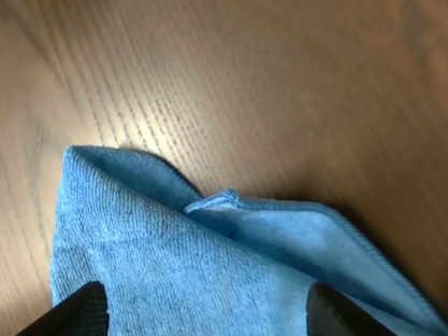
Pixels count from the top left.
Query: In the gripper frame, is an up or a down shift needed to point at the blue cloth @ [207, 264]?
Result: down
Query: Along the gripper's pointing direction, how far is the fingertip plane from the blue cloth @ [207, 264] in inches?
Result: 2.7 inches
